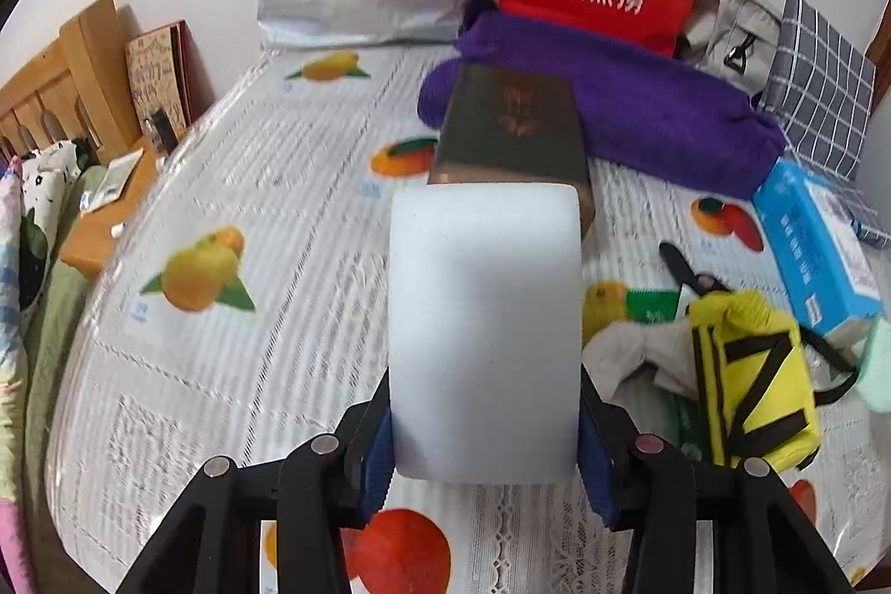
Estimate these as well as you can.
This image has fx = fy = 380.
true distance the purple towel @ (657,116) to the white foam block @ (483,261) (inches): 13
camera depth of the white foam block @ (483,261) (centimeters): 9
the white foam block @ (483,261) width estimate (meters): 0.05
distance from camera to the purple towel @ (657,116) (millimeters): 330
